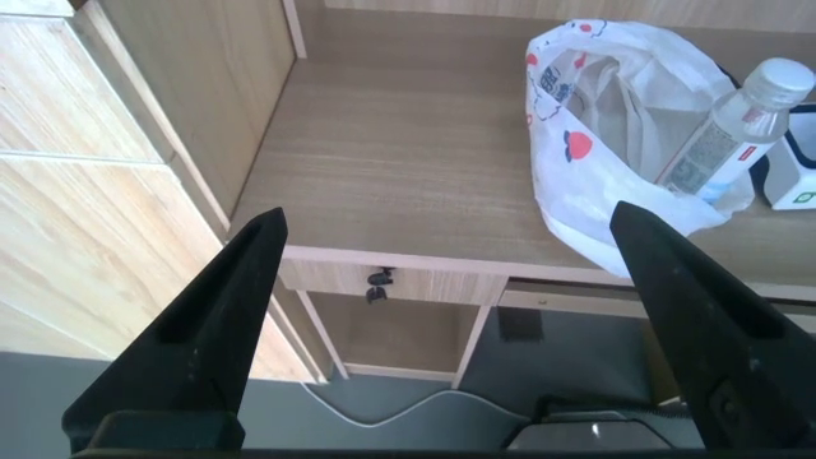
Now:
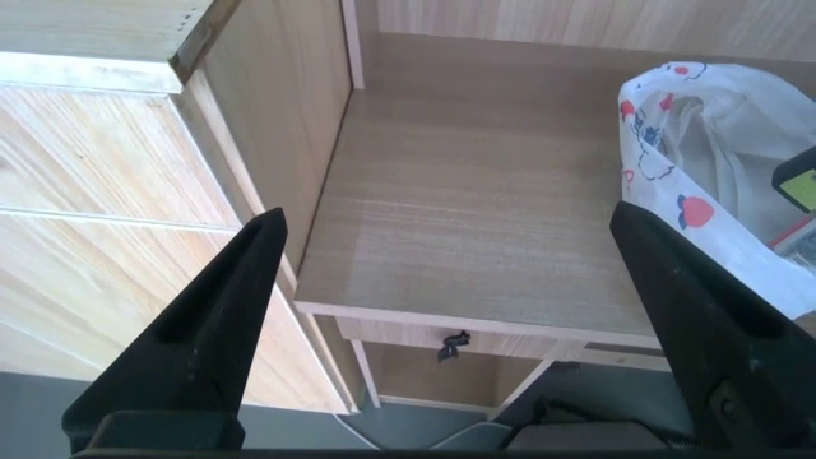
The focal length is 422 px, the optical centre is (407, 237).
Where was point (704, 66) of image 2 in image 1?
[604, 23]
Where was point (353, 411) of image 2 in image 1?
[321, 381]
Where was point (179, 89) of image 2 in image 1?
[71, 12]
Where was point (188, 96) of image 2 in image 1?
[86, 23]
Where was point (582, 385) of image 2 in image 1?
[543, 353]
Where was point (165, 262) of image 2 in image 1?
[101, 202]
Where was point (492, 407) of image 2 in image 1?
[453, 372]
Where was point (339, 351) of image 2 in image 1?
[290, 306]
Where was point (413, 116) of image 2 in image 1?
[351, 81]
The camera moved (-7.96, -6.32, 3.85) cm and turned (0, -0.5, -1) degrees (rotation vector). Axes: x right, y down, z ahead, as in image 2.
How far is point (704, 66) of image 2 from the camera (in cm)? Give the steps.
In image 1: (604, 23)
Lens distortion: small
Without the rotation = (604, 23) rotated by (0, 0.5, 1) degrees = (612, 26)
Parallax in x = 612 - 704 = -92 px
Pixels from centre = 612 - 407 = 205 px
Depth = (focal length * move right - pixels from centre * move ahead) / parallax = (422 * (-7.96) - 205 * 3.85) / (-92) = (-3359.12 - 789.25) / (-92) = -4148.37 / (-92) = 45.1 cm
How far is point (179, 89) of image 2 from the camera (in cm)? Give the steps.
In image 1: (71, 12)
Lens distortion: small
Without the rotation = (71, 12) rotated by (0, 0.5, 1) degrees = (81, 8)
Parallax in x = 81 - 179 = -98 px
Pixels from centre = 81 - 407 = -326 px
Depth = (focal length * move right - pixels from centre * move ahead) / parallax = (422 * (-7.96) - (-326) * 3.85) / (-98) = (-3359.12 - (-1255.1)) / (-98) = -2104.02 / (-98) = 21.5 cm
